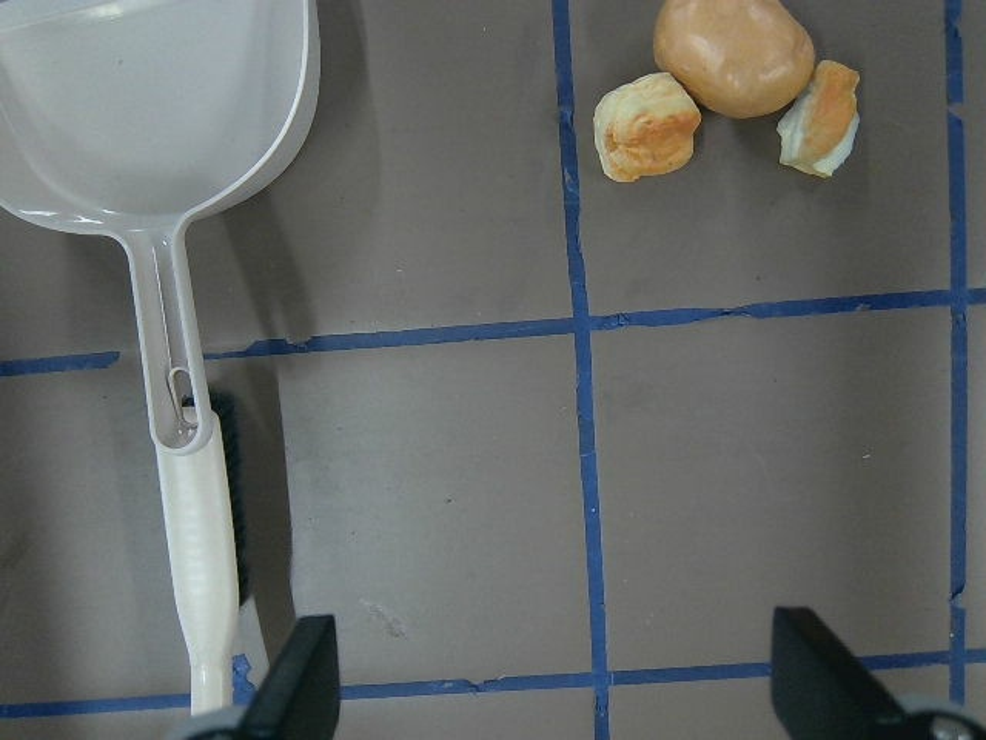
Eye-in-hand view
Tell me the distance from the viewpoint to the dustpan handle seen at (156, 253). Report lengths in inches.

I'd estimate 15.7 inches.

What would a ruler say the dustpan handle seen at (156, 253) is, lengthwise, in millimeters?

It's about 126 millimeters long.

